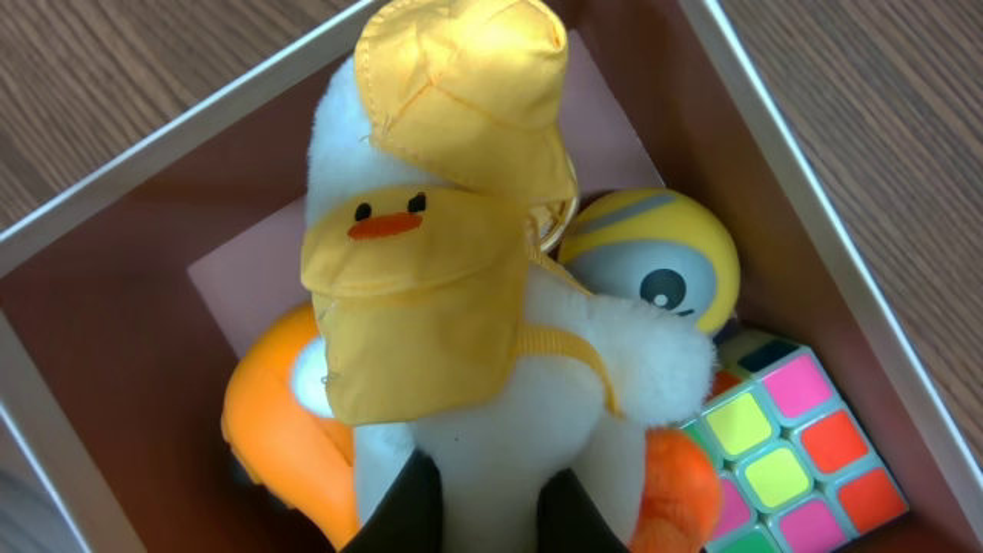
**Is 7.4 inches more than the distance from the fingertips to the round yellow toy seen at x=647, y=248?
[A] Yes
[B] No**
[A]

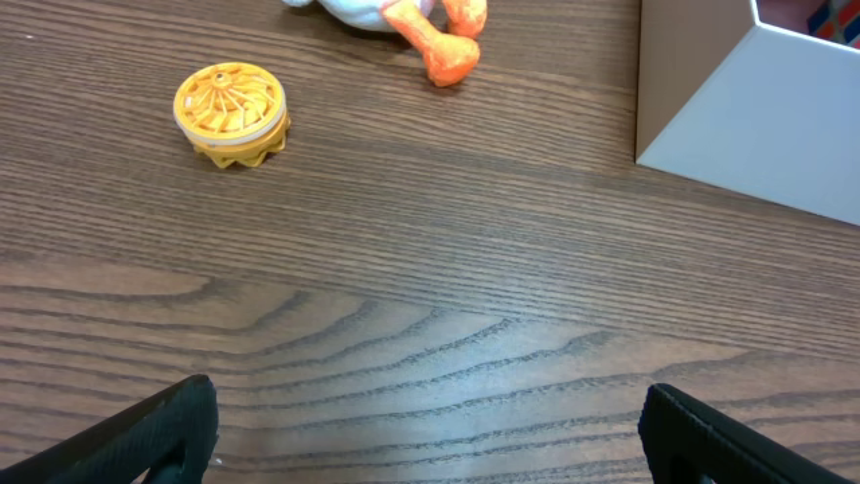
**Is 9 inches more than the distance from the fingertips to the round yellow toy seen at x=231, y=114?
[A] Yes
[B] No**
[A]

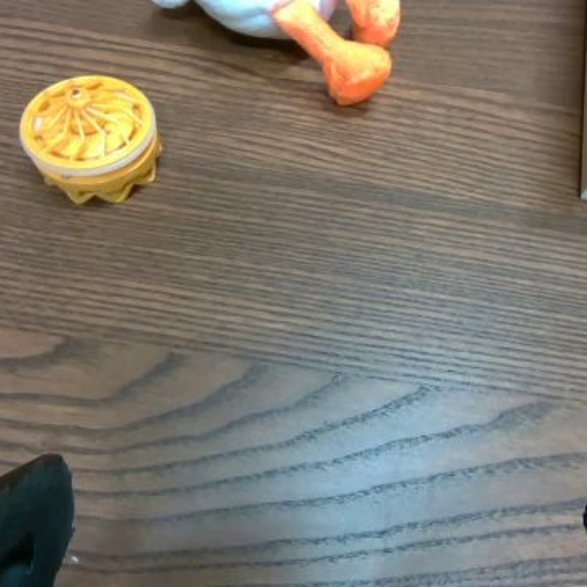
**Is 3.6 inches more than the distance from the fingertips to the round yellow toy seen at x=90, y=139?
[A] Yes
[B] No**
[B]

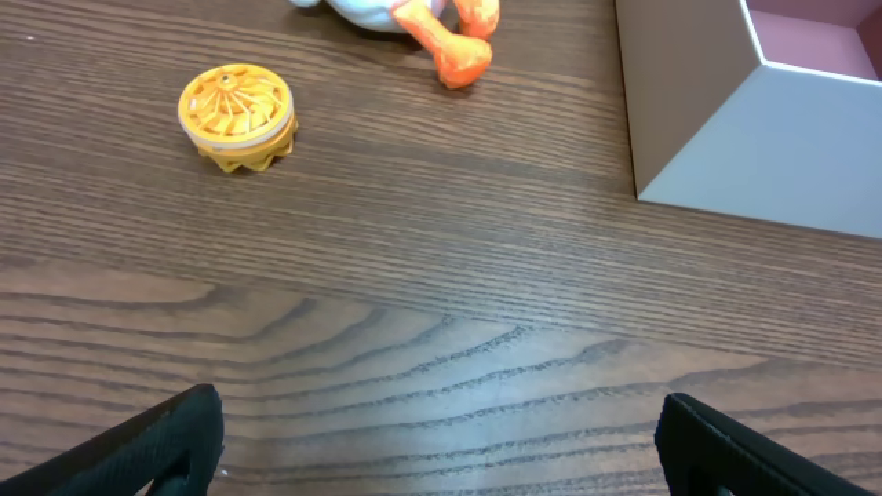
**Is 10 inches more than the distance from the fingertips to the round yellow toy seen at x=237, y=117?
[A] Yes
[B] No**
[A]

